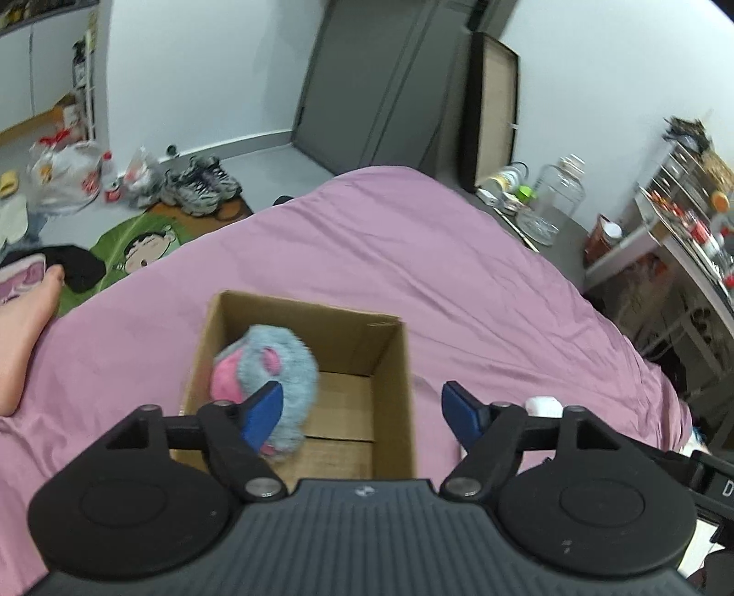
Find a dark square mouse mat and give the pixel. The camera can't see the dark square mouse mat from here.
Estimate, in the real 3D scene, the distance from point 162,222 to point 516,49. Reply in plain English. Around 124.2 cm.
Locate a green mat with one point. 137,240
